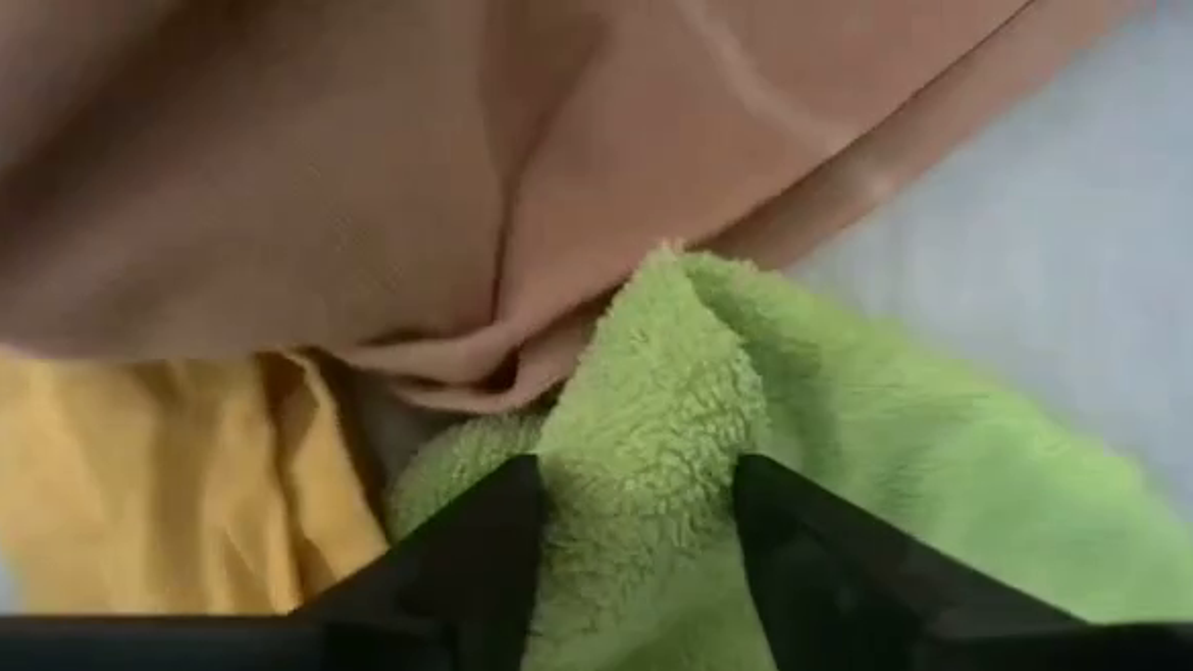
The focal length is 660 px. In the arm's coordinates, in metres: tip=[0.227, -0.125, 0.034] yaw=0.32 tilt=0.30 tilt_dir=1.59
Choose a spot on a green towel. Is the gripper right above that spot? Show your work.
Green towel: at (651, 490)
Going straight down, the gripper lands at: (647, 488)
Gap right in the picture ~ -0.002 m
Gap up in the picture ~ 0.003 m
Picture right, in the arm's axes = (cos(yaw), sin(yaw)) = (cos(0.32), sin(0.32)) = (0.949, 0.315)
Picture up, in the arm's axes = (-sin(yaw), cos(yaw)) = (-0.315, 0.949)
Move = gap right * picture right + gap up * picture up = -0.002 * (0.949, 0.315) + 0.003 * (-0.315, 0.949) = (-0.003, 0.002) m
Target = tip + move = (0.227, -0.125) + (-0.003, 0.002) = (0.224, -0.123) m
Length of the move = sqrt((-0.003)**2 + 0.002**2) = 0.004 m
Lined up (within 0.02 m)? 0.004 < 0.02, so yes
